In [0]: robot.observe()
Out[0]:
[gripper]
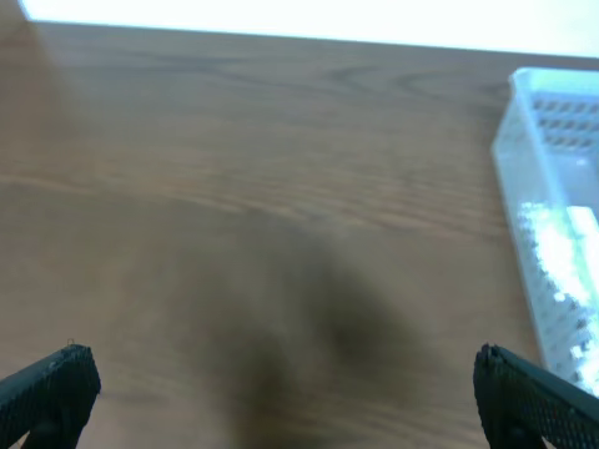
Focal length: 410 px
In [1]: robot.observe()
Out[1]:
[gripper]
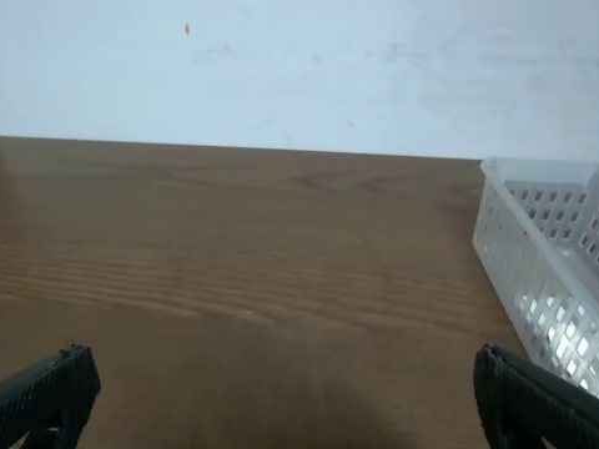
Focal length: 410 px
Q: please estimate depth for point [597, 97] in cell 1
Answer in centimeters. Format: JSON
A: {"answer_cm": 54.3}
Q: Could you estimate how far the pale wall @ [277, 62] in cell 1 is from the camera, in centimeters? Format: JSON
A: {"answer_cm": 54.3}
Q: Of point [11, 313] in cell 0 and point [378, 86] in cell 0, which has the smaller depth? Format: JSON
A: {"answer": "point [11, 313] in cell 0"}
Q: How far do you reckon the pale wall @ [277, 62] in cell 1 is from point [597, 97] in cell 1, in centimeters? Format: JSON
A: {"answer_cm": 42.3}
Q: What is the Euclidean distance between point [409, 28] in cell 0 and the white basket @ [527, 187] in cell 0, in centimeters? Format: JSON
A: {"answer_cm": 33.2}
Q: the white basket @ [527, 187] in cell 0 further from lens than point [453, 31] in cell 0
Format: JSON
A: {"answer": false}
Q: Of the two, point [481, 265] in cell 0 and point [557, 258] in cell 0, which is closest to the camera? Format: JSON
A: {"answer": "point [557, 258] in cell 0"}
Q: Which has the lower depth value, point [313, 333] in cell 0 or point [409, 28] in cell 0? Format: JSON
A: {"answer": "point [313, 333] in cell 0"}
